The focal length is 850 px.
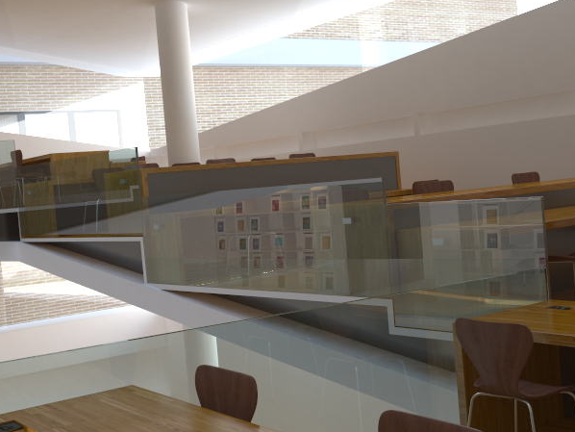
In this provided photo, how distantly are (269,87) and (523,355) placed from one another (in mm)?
9529

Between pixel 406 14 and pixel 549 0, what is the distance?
198 cm

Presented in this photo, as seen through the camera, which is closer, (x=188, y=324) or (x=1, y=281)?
(x=188, y=324)

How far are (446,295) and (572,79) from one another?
5.08 meters

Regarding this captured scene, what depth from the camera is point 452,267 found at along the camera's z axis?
507 cm

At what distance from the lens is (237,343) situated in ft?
11.8

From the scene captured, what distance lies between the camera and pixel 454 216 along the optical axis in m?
5.03

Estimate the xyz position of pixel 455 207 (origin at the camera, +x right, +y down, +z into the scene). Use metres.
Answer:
(0.96, -0.05, 5.01)

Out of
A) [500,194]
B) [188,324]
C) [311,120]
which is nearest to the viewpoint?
[500,194]

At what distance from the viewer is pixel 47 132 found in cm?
1452

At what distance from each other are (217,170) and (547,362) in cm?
422

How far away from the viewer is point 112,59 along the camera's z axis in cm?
1459

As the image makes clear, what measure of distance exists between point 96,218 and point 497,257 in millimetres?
4448

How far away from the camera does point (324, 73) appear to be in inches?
458

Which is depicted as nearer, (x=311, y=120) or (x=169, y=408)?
(x=169, y=408)

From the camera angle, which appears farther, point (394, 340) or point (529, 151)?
point (529, 151)

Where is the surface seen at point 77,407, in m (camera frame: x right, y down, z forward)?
(-0.75, 0.68, 2.99)

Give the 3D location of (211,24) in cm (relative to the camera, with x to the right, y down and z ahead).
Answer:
(-110, -276, 1223)

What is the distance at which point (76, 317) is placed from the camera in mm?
14782

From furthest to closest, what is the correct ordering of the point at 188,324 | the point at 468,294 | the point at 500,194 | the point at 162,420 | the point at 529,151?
1. the point at 529,151
2. the point at 188,324
3. the point at 500,194
4. the point at 468,294
5. the point at 162,420

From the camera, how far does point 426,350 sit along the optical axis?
416cm

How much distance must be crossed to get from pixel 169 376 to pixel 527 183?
4.68m

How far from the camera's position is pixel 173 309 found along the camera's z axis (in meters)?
7.20
